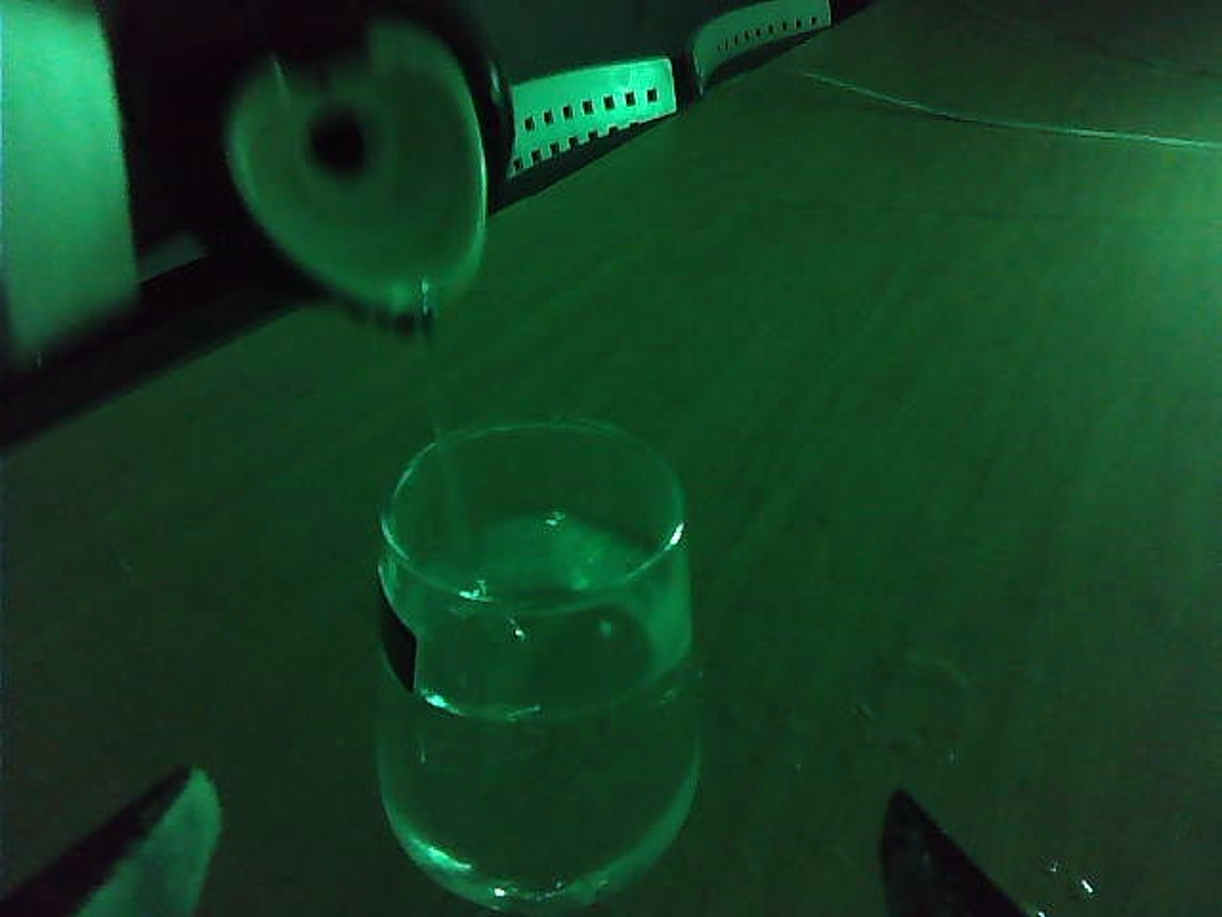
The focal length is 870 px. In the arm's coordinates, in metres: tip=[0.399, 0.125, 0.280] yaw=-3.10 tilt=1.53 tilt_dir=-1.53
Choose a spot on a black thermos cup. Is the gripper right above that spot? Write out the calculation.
Black thermos cup: at (354, 163)
Where the gripper would land: below the image
Offset right in the image ~ -0.040 m
Offset up in the image ~ 0.096 m
Image right, in the arm's axes = (cos(yaw), sin(yaw)) = (cos(-3.10), sin(-3.10)) = (-0.999, -0.042)
Image up, in the arm's axes = (-sin(yaw), cos(yaw)) = (0.042, -0.999)
Move = offset right * image right + offset up * image up = -0.040 * (-0.999, -0.042) + 0.096 * (0.042, -0.999) = (0.044, -0.094) m
Goal = tip + move = (0.399, 0.125) + (0.044, -0.094) = (0.443, 0.031) m
Distance to move = sqrt(0.044**2 + (-0.094)**2) = 0.104 m
Lined up (within 0.02 m)? 0.104 >= 0.02, so no
